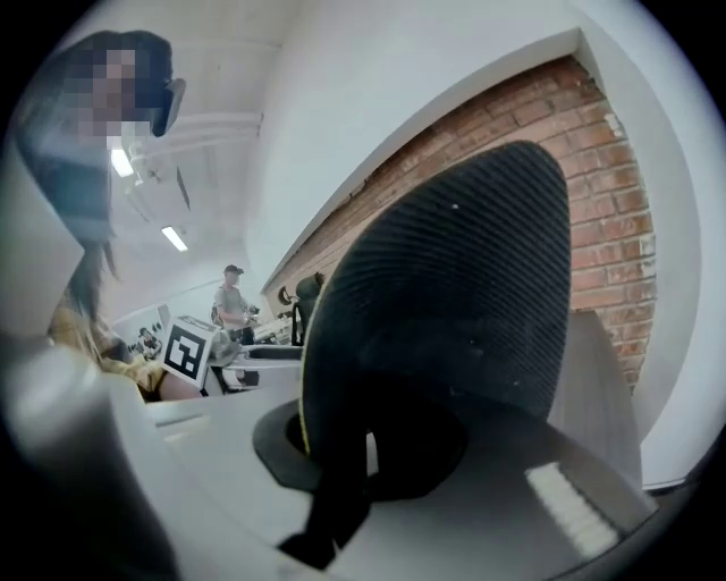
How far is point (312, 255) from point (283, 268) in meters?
1.038

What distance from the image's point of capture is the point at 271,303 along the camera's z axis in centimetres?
378.1

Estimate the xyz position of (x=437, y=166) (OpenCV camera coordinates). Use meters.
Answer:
(0.241, -0.408, 0.486)

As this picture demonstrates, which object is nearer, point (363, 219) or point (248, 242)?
point (363, 219)

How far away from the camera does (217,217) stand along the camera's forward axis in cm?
278.6

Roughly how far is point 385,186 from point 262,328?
214.1cm

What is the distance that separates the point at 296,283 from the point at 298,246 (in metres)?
0.621

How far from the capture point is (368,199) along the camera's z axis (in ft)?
2.473

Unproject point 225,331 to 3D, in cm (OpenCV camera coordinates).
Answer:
(-21.2, 6.9, 20.9)

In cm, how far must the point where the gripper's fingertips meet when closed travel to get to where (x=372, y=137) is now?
66.0

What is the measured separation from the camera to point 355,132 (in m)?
0.502

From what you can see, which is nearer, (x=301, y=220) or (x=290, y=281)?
(x=301, y=220)

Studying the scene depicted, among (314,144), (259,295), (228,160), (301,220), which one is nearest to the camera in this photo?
(314,144)

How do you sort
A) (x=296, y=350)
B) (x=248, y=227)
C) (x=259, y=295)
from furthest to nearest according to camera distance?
(x=259, y=295) → (x=248, y=227) → (x=296, y=350)

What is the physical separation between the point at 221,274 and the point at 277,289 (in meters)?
2.397

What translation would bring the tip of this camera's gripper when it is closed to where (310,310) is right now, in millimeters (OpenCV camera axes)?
(-452, 144, 1242)

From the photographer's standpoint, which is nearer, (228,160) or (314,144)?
(314,144)

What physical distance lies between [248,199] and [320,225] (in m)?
2.061

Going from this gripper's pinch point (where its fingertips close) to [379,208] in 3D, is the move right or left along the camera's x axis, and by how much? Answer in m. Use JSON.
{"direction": "right", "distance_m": 0.066}

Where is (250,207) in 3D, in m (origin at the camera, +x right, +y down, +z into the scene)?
(-1.817, -1.237, 2.229)

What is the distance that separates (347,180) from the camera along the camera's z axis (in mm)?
639

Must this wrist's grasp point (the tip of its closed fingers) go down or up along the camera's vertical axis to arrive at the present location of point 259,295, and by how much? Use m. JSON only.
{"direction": "down", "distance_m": 0.204}

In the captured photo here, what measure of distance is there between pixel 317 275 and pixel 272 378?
3.789 feet

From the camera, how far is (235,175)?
2009mm

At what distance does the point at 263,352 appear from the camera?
10.01 inches

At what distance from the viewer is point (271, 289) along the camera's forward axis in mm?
3238

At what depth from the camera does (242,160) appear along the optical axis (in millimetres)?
1794
